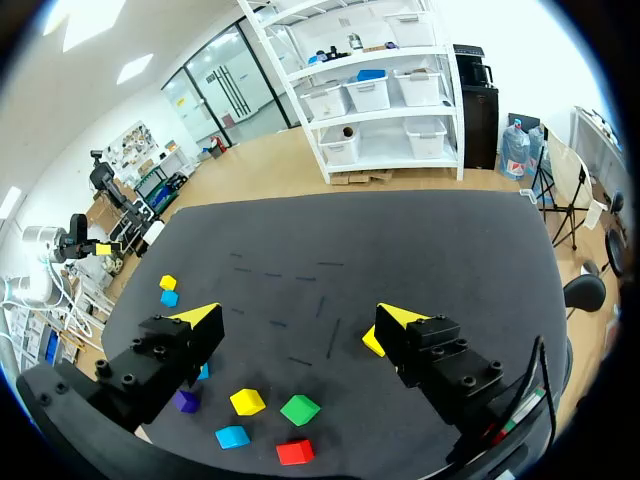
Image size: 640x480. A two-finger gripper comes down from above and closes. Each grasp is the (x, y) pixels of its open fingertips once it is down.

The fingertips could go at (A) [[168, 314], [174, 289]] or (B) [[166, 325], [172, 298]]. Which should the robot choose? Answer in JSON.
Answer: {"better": "A", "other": "finger_hits_object"}

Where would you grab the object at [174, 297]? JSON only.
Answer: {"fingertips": [[169, 314], [175, 288]]}

